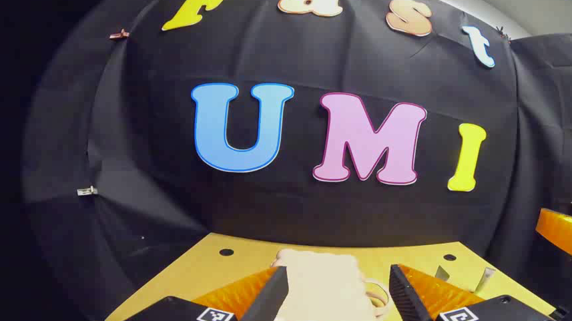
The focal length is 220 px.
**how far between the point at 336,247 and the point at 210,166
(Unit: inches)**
22.8 inches.

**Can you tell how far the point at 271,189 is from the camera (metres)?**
0.714 metres.

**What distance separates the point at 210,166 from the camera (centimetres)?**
72.3 centimetres.

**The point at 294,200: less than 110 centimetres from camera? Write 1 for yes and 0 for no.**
1

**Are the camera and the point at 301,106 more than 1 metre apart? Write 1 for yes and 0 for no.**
0

